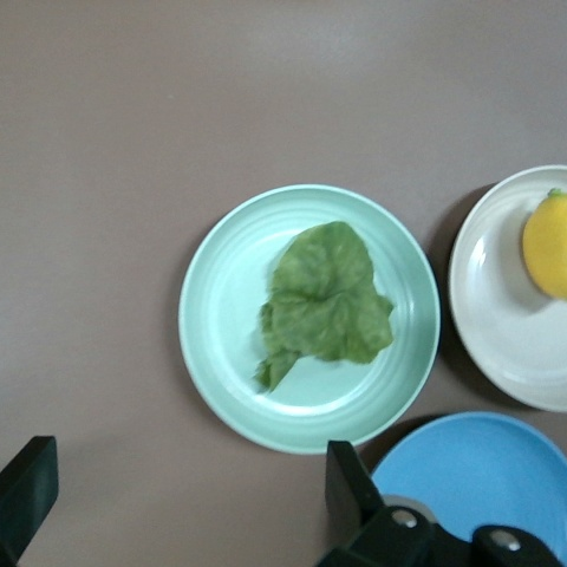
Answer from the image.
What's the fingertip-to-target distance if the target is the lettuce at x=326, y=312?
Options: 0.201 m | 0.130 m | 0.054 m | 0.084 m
0.201 m
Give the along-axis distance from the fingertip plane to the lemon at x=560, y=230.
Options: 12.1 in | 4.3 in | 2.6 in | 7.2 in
7.2 in
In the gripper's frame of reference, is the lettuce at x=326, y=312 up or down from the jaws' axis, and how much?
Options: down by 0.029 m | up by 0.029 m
up by 0.029 m
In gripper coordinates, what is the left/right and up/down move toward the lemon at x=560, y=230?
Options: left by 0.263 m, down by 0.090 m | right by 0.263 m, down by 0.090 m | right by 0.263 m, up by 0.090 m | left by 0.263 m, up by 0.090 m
right by 0.263 m, up by 0.090 m
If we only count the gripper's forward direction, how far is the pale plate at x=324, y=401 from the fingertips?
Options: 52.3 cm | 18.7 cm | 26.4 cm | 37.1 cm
18.7 cm
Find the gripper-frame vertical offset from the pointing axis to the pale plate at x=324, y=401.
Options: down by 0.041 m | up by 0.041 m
down by 0.041 m
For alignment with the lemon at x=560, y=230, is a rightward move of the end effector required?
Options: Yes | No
Yes
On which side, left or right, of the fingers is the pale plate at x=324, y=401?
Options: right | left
right
